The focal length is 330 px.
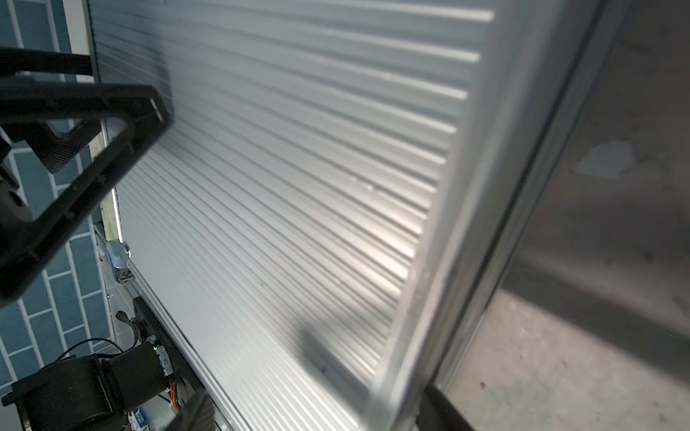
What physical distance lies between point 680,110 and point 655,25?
19 mm

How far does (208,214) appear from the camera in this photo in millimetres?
120

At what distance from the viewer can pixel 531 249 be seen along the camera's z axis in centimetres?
11.3

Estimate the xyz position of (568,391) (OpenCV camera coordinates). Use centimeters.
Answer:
(7.1, 5.3, 11.7)

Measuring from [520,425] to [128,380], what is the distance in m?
0.37

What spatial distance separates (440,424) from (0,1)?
616mm

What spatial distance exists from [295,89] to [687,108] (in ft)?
0.30

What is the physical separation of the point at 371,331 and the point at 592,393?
7.5 centimetres

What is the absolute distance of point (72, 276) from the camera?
535 mm

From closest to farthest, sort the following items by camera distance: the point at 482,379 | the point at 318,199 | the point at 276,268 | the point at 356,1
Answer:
the point at 356,1 < the point at 318,199 < the point at 276,268 < the point at 482,379

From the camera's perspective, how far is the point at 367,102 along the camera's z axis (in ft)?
0.21

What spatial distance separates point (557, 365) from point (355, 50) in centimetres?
11.3

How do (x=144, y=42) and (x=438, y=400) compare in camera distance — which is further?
(x=144, y=42)

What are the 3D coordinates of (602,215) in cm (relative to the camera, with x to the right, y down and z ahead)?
(7.0, 0.0, 10.0)

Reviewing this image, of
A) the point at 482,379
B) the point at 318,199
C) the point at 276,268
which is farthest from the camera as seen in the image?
the point at 482,379

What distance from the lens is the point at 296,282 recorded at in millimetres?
99

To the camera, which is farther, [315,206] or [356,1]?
[315,206]

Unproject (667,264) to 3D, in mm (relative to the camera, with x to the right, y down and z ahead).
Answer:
(81, 11, 95)

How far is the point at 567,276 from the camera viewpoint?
0.358ft

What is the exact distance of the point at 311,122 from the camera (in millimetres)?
74

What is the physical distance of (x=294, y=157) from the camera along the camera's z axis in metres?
0.08

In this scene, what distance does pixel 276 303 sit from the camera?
109mm

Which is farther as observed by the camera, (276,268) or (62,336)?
(62,336)
